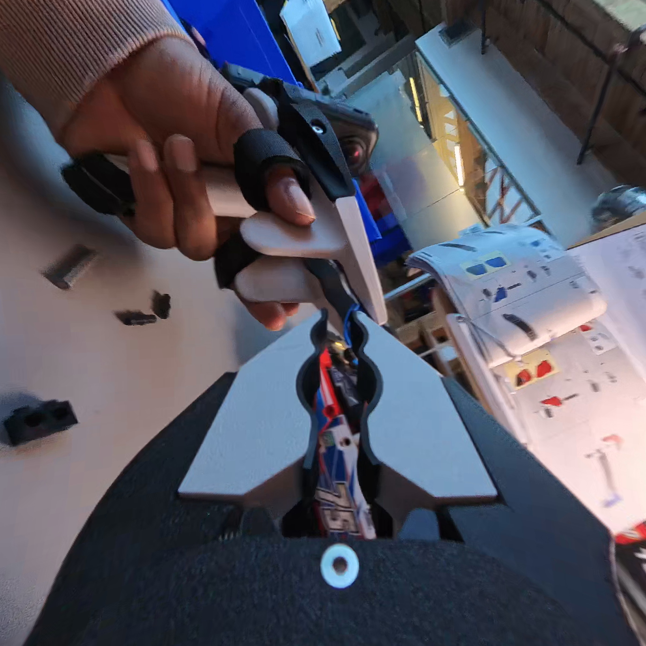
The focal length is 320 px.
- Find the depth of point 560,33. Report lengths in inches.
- Roughly 146.7in from the viewpoint.
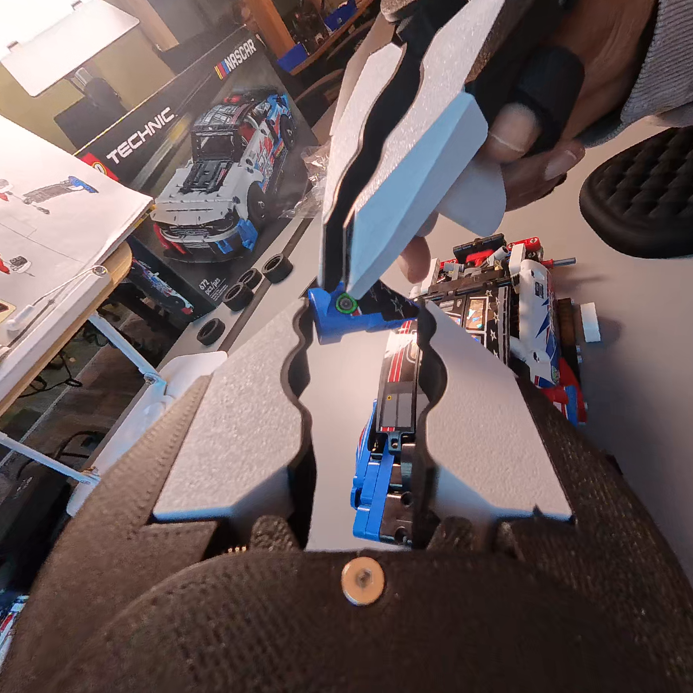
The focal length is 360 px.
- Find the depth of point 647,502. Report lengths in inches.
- Roughly 6.3in from the viewpoint.
